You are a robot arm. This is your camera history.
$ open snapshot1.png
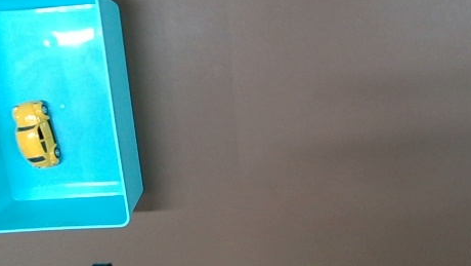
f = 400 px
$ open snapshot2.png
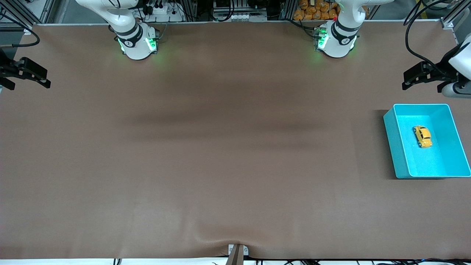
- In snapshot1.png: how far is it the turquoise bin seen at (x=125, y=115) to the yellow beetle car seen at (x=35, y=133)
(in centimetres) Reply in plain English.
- Estimated: 14.9cm.
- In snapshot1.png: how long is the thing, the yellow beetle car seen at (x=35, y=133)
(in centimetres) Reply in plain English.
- Roughly 10.2cm.
